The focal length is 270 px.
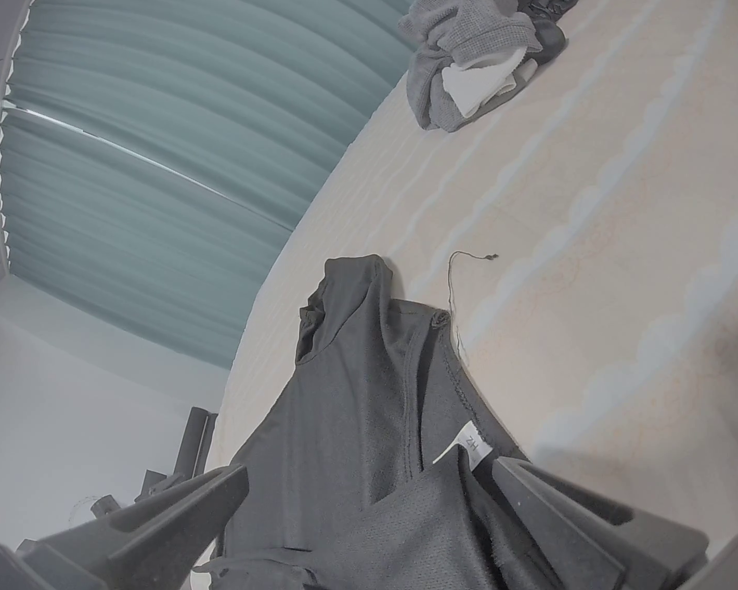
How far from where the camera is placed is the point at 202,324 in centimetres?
210.9

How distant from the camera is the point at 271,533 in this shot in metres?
0.216

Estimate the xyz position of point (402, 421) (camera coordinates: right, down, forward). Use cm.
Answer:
(2.2, 8.0, 15.9)

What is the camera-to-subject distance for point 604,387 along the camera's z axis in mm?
82

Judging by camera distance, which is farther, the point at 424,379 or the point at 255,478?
the point at 255,478

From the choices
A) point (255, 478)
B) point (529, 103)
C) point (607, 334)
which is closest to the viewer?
point (607, 334)

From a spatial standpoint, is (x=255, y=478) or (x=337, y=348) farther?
(x=255, y=478)

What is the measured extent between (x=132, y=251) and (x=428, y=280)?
2257 millimetres

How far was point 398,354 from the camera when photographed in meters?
0.180

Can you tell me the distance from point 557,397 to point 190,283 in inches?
89.73

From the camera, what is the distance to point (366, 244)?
0.360 meters

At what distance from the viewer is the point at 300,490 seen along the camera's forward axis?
213mm

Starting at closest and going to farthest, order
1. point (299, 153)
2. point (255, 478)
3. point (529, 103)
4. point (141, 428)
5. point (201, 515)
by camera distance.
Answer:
point (201, 515) < point (529, 103) < point (255, 478) < point (299, 153) < point (141, 428)

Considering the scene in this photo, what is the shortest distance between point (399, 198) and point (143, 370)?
8.524 feet

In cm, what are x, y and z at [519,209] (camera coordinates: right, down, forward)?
(9.9, -5.9, 16.4)

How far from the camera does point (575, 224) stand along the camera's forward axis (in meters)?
0.124

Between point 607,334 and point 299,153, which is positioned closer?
point 607,334

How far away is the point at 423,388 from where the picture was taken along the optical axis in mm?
161

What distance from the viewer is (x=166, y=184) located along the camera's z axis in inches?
54.35

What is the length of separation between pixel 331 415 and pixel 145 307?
8.060 ft

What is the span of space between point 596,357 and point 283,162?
1655mm

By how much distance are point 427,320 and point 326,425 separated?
141mm

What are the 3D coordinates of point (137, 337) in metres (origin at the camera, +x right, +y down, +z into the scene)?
(-2.120, 0.325, 1.964)
